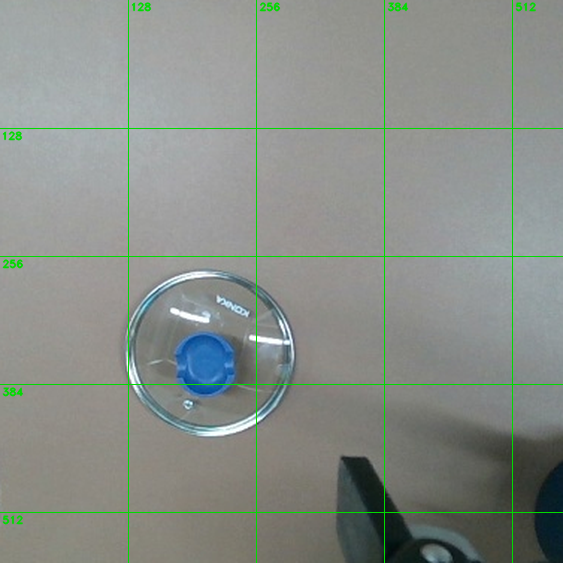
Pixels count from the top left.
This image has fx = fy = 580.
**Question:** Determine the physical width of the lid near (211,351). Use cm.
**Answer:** That'd be about 17.3 cm.

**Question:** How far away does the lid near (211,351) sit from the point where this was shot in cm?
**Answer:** 54.6 cm, roughly.

